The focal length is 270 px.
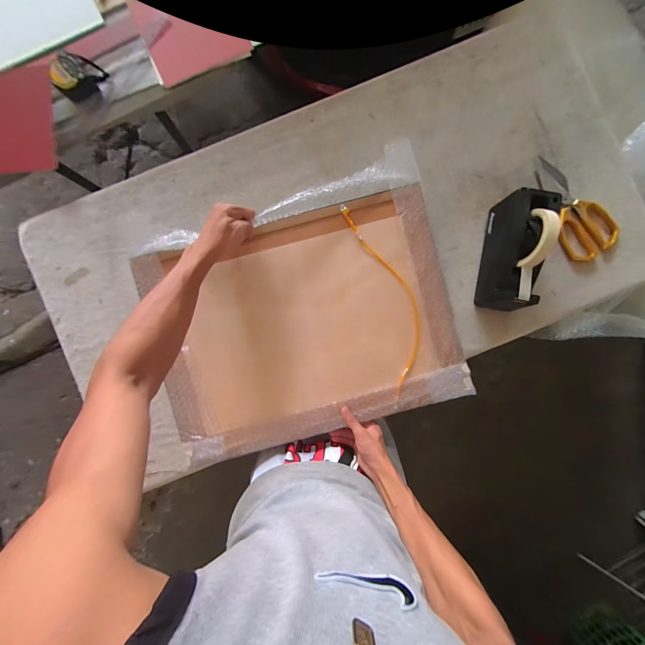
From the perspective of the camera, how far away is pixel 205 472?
1430 millimetres

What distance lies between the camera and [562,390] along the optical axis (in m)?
1.527

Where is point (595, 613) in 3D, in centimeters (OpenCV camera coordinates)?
(123.0, 131.2, 122.9)

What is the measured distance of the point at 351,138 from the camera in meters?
0.563

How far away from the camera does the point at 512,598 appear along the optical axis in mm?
1404

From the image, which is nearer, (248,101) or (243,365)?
(243,365)

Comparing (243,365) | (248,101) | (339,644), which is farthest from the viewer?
(248,101)

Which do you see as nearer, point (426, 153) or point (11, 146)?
point (426, 153)

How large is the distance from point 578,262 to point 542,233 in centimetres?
20.5

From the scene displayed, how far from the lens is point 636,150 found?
0.609m

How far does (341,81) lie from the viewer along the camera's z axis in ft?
3.306

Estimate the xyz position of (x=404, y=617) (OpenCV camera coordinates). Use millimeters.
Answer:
(57, 205, 190)

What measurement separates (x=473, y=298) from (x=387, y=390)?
25.3 centimetres

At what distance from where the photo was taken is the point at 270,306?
1.715 ft

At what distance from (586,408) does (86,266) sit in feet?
7.199

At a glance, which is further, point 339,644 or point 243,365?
point 243,365

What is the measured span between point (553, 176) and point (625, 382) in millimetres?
1447

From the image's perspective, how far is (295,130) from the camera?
562 millimetres

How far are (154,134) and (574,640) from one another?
3.051 metres

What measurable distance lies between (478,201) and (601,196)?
0.240 m

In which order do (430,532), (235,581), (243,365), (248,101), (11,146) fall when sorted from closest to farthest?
1. (235,581)
2. (430,532)
3. (243,365)
4. (11,146)
5. (248,101)

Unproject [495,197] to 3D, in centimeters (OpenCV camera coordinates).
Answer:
(35.1, -25.3, 55.3)

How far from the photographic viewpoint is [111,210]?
545mm
